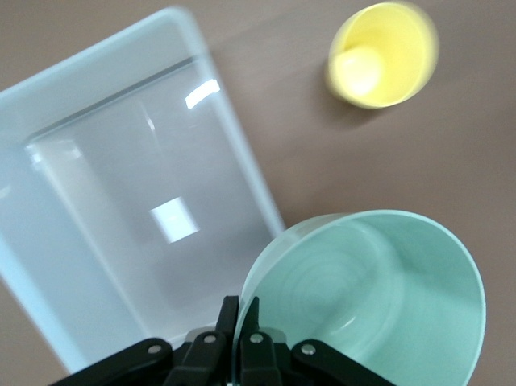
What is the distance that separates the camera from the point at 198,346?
112mm

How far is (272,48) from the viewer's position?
0.317 meters

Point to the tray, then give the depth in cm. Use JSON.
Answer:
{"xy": [96, 266], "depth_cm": 37.0}

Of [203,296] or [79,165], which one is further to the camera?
[203,296]

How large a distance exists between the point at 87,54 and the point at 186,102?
0.113 meters

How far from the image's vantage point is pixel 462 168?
0.343 metres

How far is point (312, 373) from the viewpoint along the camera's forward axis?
10.1 centimetres

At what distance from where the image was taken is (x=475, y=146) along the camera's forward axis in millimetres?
338

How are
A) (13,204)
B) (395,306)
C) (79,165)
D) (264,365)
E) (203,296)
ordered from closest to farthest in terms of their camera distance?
1. (264,365)
2. (395,306)
3. (13,204)
4. (79,165)
5. (203,296)

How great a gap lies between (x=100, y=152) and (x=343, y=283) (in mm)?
291

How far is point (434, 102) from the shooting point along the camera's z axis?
1.074 ft

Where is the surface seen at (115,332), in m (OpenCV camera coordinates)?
(-0.168, 0.159, 0.359)

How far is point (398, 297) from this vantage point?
0.196 meters

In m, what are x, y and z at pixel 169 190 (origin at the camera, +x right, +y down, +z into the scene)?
(-0.104, -0.007, 0.353)

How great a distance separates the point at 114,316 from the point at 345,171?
316mm

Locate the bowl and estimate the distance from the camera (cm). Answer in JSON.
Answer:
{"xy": [378, 299], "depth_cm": 19.9}

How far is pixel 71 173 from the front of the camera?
0.349 meters

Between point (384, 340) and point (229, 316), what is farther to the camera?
point (384, 340)

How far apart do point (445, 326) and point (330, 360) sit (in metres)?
0.108
